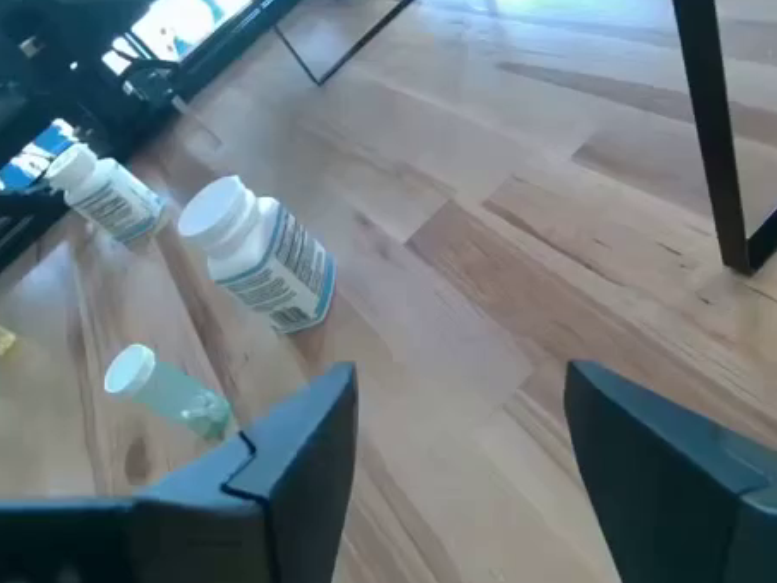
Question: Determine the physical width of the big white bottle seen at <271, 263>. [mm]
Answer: 50 mm

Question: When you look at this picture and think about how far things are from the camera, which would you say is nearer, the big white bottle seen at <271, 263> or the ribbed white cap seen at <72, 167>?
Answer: the big white bottle

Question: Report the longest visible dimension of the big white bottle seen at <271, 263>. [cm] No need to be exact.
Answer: 9 cm

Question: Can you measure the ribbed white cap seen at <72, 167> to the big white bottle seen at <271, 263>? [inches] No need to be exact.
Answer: 11 in

